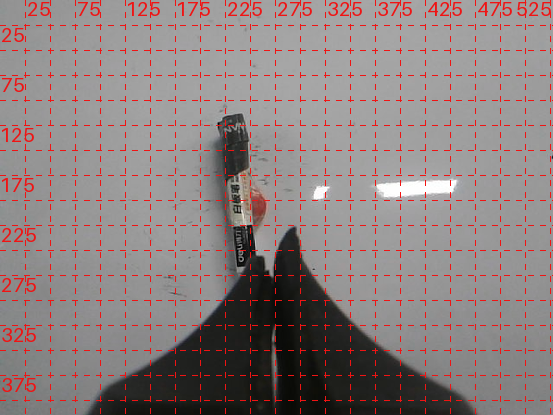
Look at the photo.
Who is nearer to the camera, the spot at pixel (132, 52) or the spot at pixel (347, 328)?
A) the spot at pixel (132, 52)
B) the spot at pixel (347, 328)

B)

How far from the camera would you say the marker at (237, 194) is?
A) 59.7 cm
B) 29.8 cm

B)

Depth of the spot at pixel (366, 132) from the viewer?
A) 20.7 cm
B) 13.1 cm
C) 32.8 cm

C)

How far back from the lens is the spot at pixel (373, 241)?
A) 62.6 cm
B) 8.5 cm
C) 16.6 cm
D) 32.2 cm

D)

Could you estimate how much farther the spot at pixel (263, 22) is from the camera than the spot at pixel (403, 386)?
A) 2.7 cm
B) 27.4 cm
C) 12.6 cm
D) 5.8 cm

B)

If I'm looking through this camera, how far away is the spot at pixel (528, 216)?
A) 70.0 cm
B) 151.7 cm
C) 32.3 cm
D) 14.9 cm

C)

